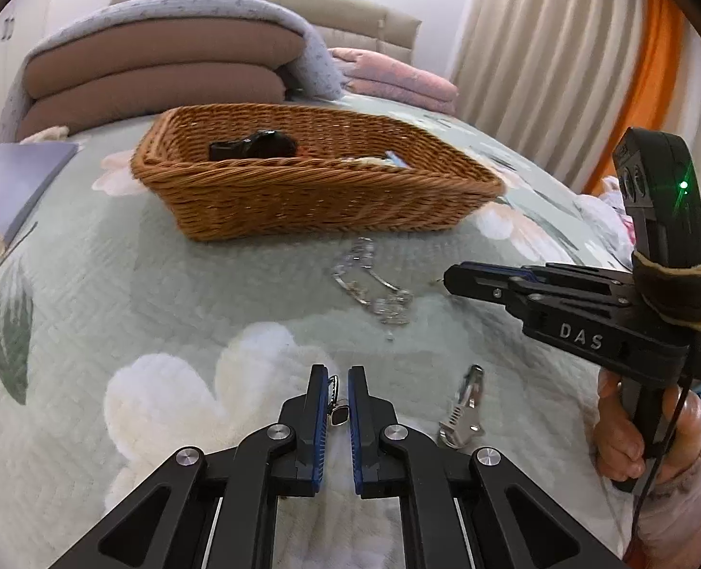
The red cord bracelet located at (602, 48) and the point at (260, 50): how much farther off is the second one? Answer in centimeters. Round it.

I can't see the red cord bracelet here.

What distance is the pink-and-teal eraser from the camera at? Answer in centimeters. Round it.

I can't see the pink-and-teal eraser here.

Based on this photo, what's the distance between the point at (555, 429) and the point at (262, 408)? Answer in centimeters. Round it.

The distance is about 17 cm.

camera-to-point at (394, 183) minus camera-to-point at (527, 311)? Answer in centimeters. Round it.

By about 5 cm.

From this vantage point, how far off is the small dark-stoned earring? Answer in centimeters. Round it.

I'd estimate 12 cm.

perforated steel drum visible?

no

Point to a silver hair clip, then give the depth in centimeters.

(464, 410), 12 cm

